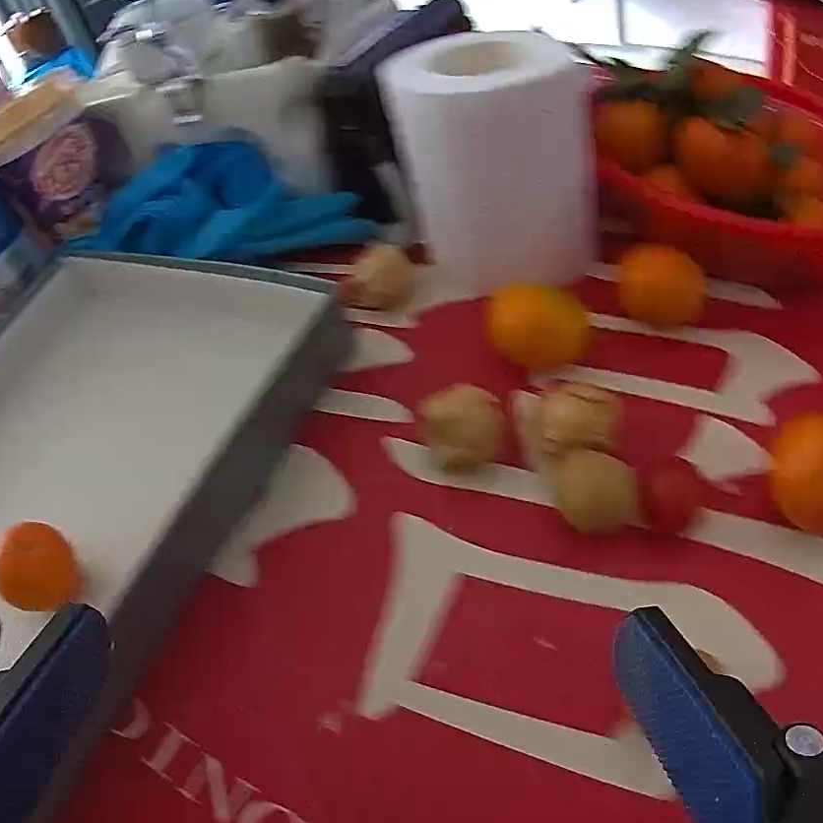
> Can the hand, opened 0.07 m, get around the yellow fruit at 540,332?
Yes.
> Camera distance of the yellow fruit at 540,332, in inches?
8.1 in.
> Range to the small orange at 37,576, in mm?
196 mm.
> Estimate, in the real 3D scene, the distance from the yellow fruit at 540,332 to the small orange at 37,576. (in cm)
20.2 cm.
